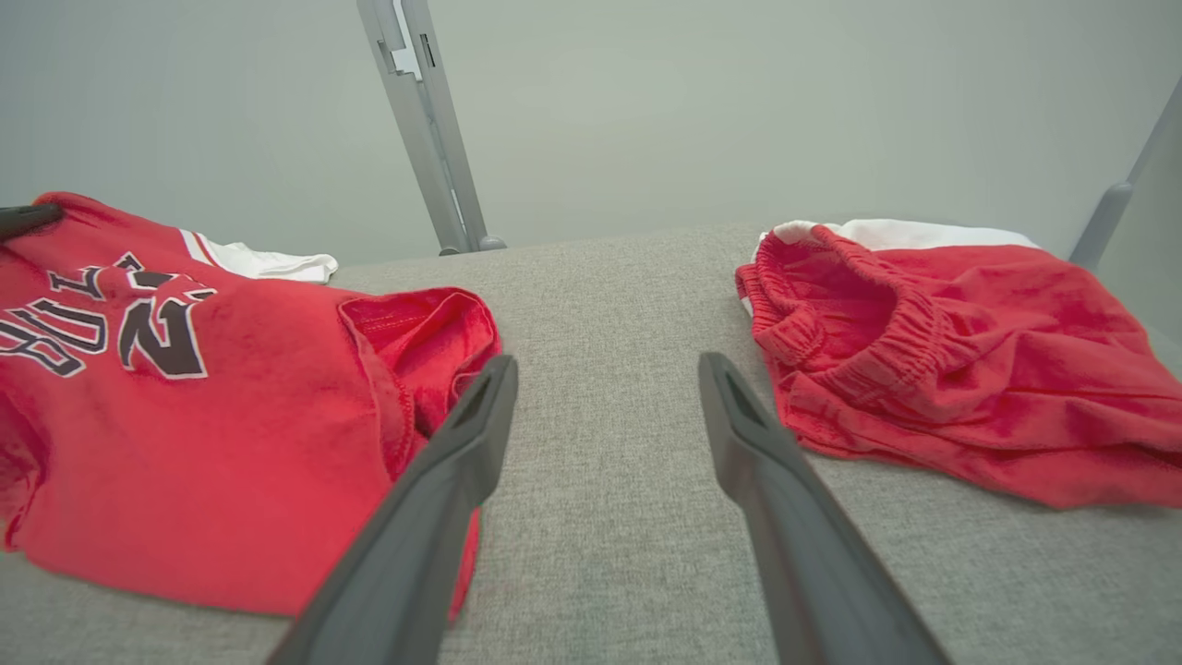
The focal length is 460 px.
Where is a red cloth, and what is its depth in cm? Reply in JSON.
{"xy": [223, 400], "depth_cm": 21.1}
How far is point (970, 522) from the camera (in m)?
0.15
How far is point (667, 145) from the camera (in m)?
0.61
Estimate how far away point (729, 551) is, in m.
0.15
